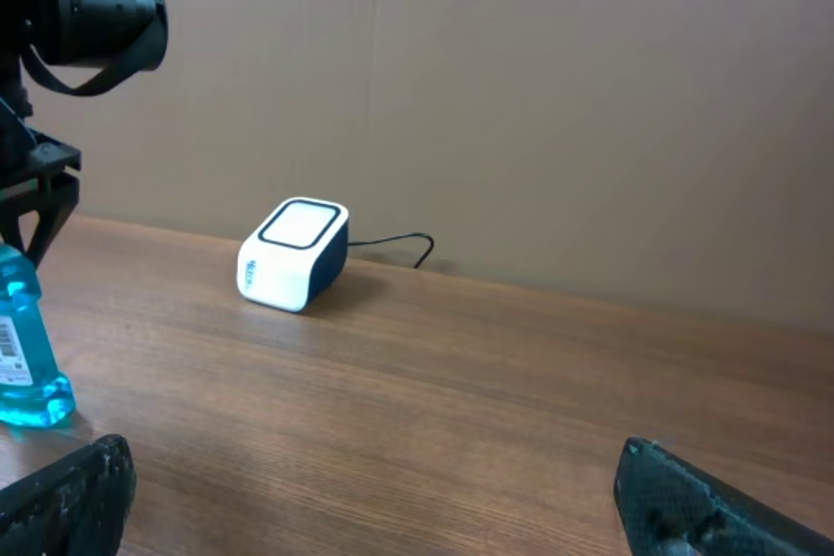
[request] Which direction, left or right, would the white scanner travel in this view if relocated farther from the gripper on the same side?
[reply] Left
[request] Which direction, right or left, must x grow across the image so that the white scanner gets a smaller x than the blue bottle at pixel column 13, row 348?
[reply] Left
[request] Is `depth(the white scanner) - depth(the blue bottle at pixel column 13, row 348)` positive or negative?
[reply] Positive
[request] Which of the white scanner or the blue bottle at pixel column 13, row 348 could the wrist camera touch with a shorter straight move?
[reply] The blue bottle
